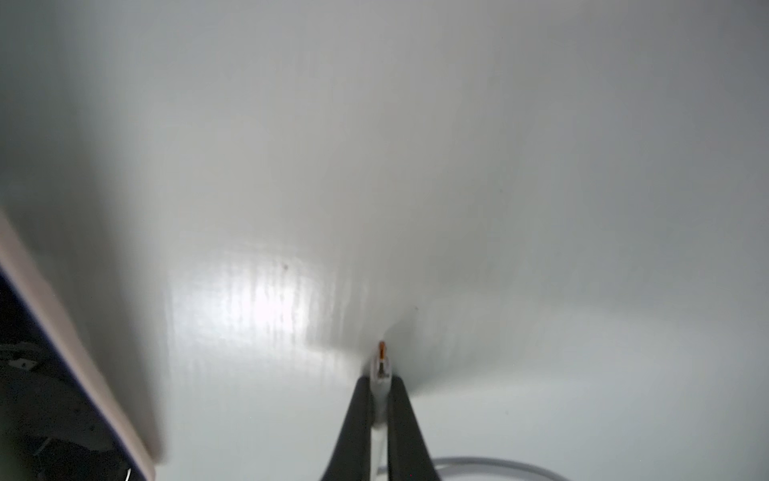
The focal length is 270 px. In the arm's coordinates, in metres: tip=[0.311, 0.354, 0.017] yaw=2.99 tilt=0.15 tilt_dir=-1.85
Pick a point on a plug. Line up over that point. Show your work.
Plug: at (381, 362)
Going straight down, the gripper lands at: (379, 386)
Error right in the image ≈ 0.001 m
Error up in the image ≈ 0.013 m
Image right, in the arm's axes = (cos(yaw), sin(yaw)) = (cos(2.99), sin(2.99)) = (-0.989, 0.151)
Image up, in the arm's axes = (-sin(yaw), cos(yaw)) = (-0.151, -0.989)
Move = error right × image right + error up × image up = 0.001 × (-0.989, 0.151) + 0.013 × (-0.151, -0.989) = (-0.003, -0.013) m
Goal = tip + move = (0.311, 0.354) + (-0.003, -0.013) = (0.308, 0.341) m
Length of the move = √((-0.003)² + (-0.013)²) = 0.013 m
Lined up before moving (within 0.02 m)? 0.013 < 0.02, so yes
